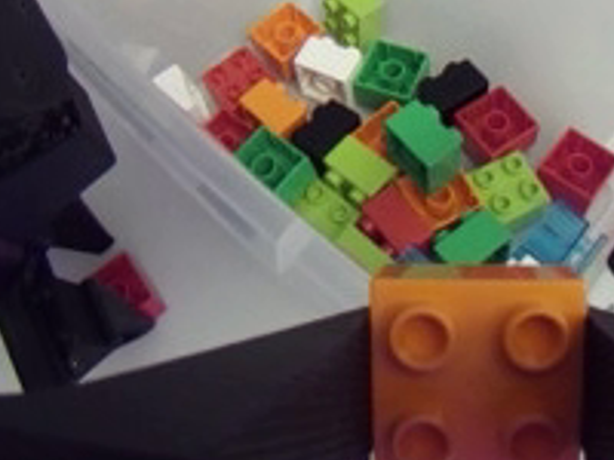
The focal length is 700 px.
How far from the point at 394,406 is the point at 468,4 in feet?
0.891

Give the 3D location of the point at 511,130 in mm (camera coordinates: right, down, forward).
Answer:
(104, -51, 345)

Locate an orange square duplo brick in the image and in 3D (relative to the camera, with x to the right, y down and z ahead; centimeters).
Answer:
(477, 375), at (2.3, 2.0, 9.3)

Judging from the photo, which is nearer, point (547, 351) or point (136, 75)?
point (547, 351)

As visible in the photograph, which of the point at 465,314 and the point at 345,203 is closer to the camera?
the point at 465,314

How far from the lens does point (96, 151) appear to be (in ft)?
0.791

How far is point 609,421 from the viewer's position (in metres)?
0.076

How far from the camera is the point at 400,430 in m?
0.094

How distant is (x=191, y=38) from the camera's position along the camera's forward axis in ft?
1.246

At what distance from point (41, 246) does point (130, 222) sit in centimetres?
12.2

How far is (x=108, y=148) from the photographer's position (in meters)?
0.247

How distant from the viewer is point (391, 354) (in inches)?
3.76

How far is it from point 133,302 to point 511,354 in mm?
274

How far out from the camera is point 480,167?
0.338 meters

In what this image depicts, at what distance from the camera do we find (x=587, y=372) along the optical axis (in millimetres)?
86

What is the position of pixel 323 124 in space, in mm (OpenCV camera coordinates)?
(8, -52, 344)

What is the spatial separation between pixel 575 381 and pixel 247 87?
0.305 m

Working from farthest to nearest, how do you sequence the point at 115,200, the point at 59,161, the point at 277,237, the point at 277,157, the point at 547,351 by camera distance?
the point at 115,200 → the point at 277,157 → the point at 59,161 → the point at 277,237 → the point at 547,351
